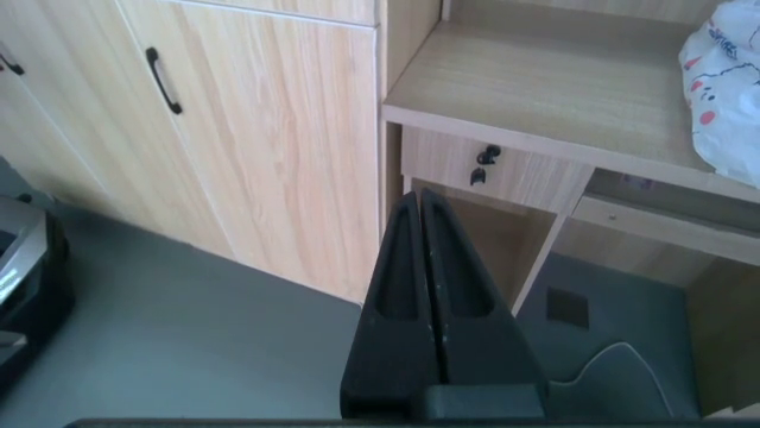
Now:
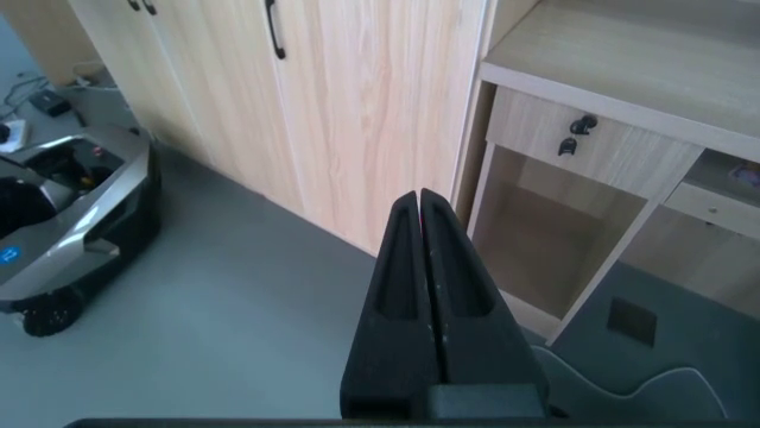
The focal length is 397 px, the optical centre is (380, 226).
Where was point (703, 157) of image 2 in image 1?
[596, 173]
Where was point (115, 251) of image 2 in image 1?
[21, 340]
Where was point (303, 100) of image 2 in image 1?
[210, 151]
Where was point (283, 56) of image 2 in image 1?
[179, 110]
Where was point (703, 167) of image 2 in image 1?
[597, 179]
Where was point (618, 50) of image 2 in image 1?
[509, 76]
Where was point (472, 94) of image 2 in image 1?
[379, 135]
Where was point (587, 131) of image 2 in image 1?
[492, 160]
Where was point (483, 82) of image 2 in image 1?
[388, 123]
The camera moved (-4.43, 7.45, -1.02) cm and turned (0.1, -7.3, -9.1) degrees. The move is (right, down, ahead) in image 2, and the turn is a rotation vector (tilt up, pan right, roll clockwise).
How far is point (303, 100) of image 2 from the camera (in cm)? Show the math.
In image 1: (210, 151)
Lens distortion: small
With the camera's turn undone = (210, 151) rotated by (-0.1, 7.3, 9.1) degrees = (280, 134)
Parallax in y = 134 - 100 = 34 px
Pixels from centre = 134 - 226 = -92 px
Depth = (focal length * move down - pixels from centre * move ahead) / parallax = (397 * 7.45 - (-92) * (-1.02)) / 34 = (2957.65 - 93.84) / 34 = 2863.81 / 34 = 84.2 cm
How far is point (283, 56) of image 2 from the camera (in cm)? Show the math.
In image 1: (179, 110)
Lens distortion: small
With the camera's turn undone = (179, 110) rotated by (-0.1, 7.3, 9.1) degrees = (258, 92)
Parallax in y = 92 - 56 = 36 px
Pixels from centre = 92 - 226 = -134 px
Depth = (focal length * move down - pixels from centre * move ahead) / parallax = (397 * 7.45 - (-134) * (-1.02)) / 36 = (2957.65 - 136.68) / 36 = 2820.97 / 36 = 78.4 cm
